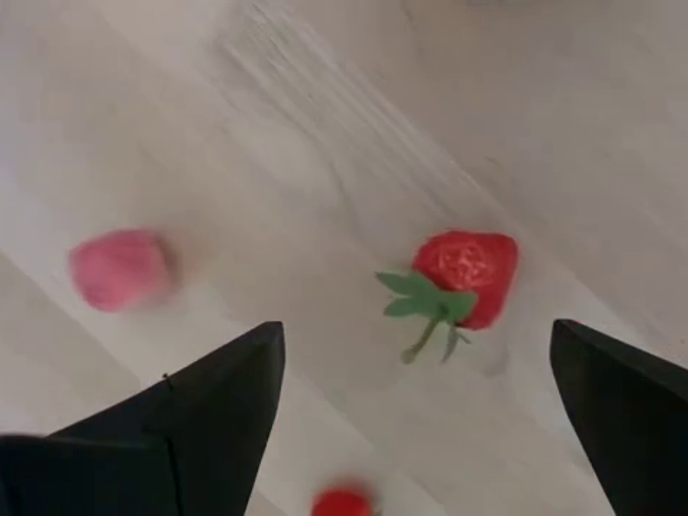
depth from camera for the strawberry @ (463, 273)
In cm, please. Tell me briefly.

About 13.2 cm from the camera.

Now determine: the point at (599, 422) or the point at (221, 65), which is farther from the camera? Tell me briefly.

the point at (221, 65)

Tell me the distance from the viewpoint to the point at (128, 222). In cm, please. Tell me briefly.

Depth: 17.9 cm.

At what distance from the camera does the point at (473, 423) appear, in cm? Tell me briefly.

Maybe 16.7 cm.

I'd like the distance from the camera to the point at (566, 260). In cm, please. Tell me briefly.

Around 15.5 cm.

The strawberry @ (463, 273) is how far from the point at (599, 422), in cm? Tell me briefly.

Somewhere around 5.7 cm.

